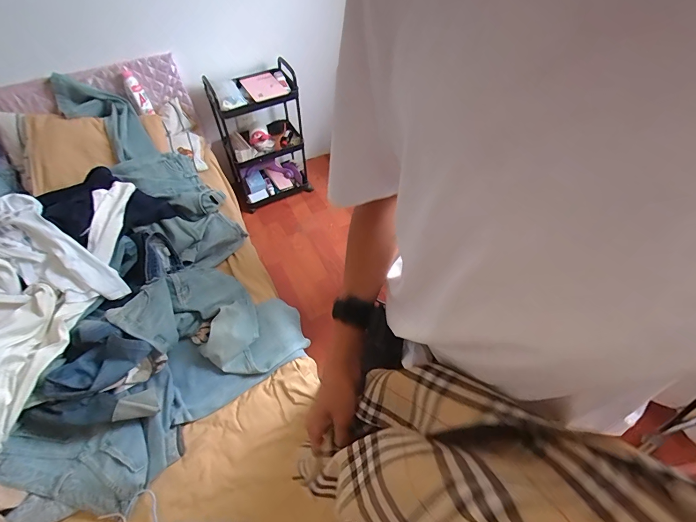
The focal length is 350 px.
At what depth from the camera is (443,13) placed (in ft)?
0.69

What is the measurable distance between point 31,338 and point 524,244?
3.675ft

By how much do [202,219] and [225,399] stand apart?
668 millimetres

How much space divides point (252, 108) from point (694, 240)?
159.2 cm

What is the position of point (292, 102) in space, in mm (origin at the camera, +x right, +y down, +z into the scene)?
(-248, -702, 1558)

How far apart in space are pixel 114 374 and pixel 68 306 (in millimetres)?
235

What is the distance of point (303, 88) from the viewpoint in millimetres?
1540

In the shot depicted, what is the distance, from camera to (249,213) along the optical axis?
1.83m

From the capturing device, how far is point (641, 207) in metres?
0.18

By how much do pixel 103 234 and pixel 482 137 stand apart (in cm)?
111.6

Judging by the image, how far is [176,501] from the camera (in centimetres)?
79.7

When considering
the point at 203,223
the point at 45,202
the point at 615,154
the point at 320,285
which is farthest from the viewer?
the point at 320,285

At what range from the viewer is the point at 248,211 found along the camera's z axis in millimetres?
1837

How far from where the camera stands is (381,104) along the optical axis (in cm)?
26.5

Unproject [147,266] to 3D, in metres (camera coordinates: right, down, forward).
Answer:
(-0.601, 0.018, 1.054)

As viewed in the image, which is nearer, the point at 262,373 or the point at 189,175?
the point at 262,373

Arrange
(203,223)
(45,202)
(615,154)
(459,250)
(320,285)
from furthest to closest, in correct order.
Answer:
(320,285) → (203,223) → (45,202) → (459,250) → (615,154)

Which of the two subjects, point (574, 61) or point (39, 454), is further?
point (39, 454)

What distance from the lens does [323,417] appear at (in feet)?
1.48

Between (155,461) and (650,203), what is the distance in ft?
3.36

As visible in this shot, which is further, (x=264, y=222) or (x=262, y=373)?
(x=264, y=222)

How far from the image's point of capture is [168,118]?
56.68 inches

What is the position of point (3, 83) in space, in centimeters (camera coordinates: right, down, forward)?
(-114.1, -58.9, 116.7)
